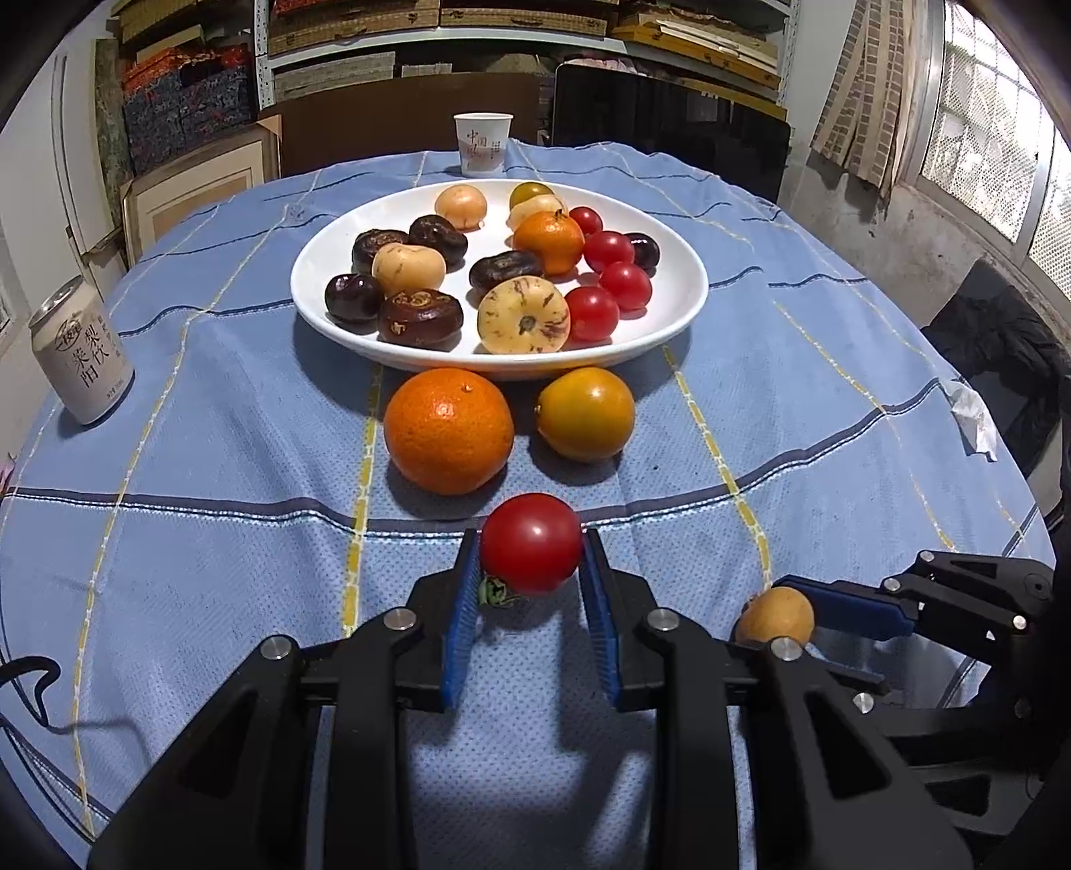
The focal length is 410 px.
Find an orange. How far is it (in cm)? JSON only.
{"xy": [448, 424], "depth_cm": 13.3}
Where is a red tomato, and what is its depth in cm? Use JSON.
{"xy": [529, 539], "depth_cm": 10.7}
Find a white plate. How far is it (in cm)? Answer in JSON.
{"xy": [678, 279], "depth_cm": 23.7}
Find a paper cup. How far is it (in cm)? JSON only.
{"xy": [481, 131], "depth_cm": 38.3}
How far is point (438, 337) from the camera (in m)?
0.18
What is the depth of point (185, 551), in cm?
12.5
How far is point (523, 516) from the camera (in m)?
0.11
